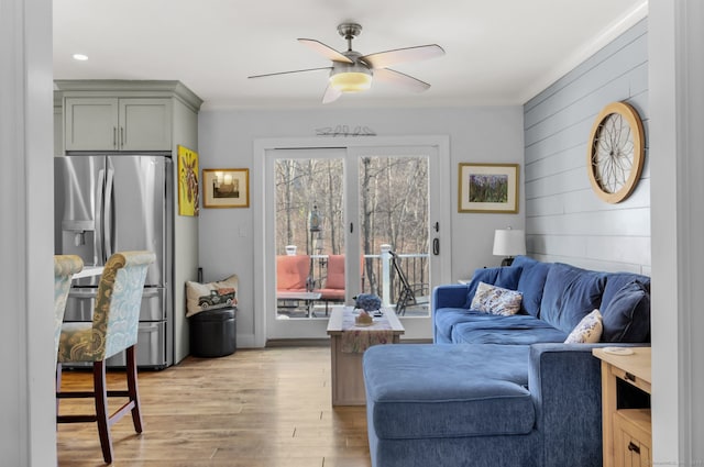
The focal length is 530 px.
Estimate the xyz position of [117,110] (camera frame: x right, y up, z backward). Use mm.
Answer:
(-2080, 1091, -4652)

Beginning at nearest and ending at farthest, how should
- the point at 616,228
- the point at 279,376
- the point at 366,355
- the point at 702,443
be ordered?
the point at 702,443, the point at 366,355, the point at 616,228, the point at 279,376

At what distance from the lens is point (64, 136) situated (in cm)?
468

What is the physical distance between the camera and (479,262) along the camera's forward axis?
5.33 metres

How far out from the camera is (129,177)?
174 inches

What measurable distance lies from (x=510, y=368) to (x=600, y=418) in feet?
1.50

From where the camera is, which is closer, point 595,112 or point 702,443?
point 702,443

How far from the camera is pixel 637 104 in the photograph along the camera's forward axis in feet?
10.3

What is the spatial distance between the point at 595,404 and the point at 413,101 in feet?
12.3

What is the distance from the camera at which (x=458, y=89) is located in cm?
498

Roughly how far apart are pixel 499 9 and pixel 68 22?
2662 millimetres

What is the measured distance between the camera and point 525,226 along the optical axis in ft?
17.4

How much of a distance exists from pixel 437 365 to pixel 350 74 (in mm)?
1792

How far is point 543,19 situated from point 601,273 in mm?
1641

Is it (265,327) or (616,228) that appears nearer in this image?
(616,228)

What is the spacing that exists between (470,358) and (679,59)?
1913mm

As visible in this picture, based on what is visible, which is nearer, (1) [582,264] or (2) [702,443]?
(2) [702,443]

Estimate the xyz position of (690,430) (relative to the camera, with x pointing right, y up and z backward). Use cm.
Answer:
(72, -42, -111)

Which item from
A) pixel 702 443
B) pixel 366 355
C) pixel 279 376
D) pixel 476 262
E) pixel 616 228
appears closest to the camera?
pixel 702 443

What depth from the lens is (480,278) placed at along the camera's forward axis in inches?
181

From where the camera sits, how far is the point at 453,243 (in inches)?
210

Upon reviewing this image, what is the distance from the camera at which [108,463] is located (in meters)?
2.61

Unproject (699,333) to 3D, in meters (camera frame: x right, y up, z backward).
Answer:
(0.73, -0.21, -1.11)
